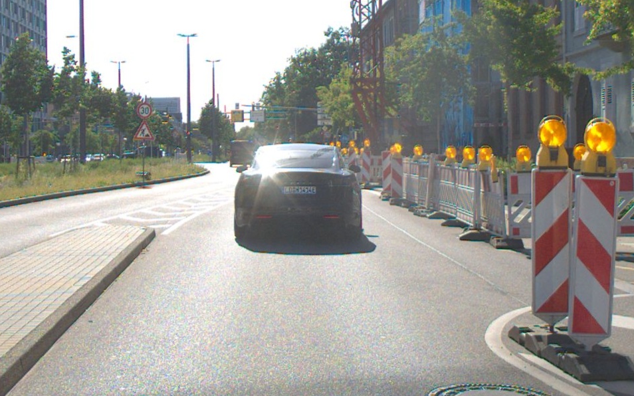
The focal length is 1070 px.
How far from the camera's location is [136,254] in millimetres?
13561

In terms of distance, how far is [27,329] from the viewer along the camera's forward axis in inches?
309

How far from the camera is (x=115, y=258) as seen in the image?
12.6 m

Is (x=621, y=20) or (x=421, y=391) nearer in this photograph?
(x=421, y=391)

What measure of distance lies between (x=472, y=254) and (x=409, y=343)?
6175mm

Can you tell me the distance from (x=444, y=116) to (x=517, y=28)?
23.0 meters

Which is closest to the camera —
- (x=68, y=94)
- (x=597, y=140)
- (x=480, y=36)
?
(x=480, y=36)

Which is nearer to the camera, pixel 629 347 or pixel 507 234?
pixel 629 347

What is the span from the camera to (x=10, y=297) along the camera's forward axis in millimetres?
9477

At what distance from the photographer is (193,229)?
18162mm

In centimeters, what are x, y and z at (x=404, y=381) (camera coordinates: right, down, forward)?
(55, 111, 693)

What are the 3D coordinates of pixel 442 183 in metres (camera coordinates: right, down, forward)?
(2.55, -0.29, 21.96)

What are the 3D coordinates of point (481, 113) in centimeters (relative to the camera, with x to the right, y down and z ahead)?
(804, -397, 5274)

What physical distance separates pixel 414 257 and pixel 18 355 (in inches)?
296

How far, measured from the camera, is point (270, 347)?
26.1ft

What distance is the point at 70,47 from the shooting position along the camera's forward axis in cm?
5276

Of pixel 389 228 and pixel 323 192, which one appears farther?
pixel 389 228

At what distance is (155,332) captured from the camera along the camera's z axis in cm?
850

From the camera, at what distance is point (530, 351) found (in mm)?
7823

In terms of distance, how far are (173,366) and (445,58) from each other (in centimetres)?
3755

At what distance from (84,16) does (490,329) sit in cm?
5149

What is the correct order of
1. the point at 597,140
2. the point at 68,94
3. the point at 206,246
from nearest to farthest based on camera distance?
1. the point at 206,246
2. the point at 597,140
3. the point at 68,94

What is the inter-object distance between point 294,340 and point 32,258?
5525 mm
